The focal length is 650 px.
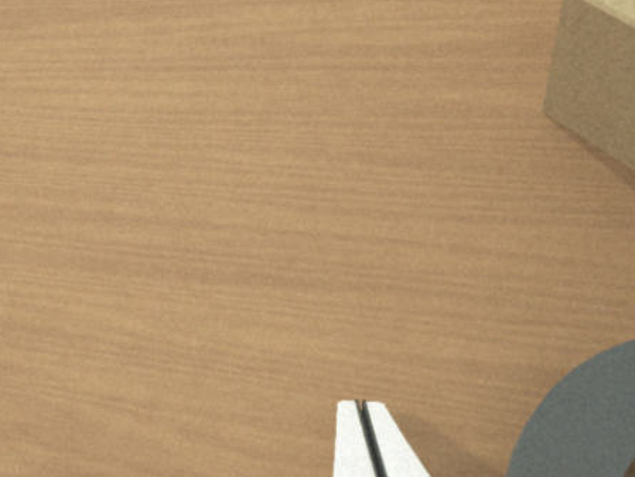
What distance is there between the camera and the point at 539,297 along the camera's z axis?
0.151 m

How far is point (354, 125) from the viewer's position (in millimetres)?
179

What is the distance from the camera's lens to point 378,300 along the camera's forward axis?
0.522ft

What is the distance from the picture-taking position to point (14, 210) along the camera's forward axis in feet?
0.635

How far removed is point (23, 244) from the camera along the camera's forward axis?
18.8 centimetres

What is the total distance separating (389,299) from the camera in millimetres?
159

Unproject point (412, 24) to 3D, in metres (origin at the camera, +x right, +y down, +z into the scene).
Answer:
(0.026, -0.060, 0.188)

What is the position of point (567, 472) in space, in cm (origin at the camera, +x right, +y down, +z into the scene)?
(4.6, 4.3, 11.9)

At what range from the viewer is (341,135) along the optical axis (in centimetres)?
17.9

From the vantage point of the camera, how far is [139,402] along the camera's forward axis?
0.530 ft

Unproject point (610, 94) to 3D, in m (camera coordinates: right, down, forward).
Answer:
(0.062, -0.030, 0.143)

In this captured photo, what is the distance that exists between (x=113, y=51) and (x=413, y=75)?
0.096 m

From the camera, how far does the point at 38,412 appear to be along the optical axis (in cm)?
16.6

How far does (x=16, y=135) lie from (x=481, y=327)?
0.153 meters

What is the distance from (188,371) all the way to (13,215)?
0.255 ft
